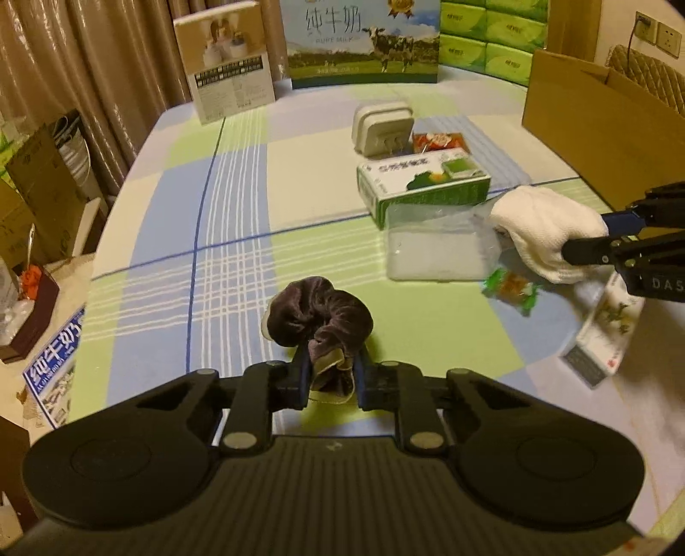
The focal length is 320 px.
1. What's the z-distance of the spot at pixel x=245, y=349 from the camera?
0.207 m
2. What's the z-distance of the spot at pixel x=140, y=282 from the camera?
0.253 m
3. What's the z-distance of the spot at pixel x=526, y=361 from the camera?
0.180 m
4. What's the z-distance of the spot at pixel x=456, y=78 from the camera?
0.523 m
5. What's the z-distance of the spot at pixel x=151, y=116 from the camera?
1.164 m
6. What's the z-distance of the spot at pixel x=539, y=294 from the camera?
0.212 m
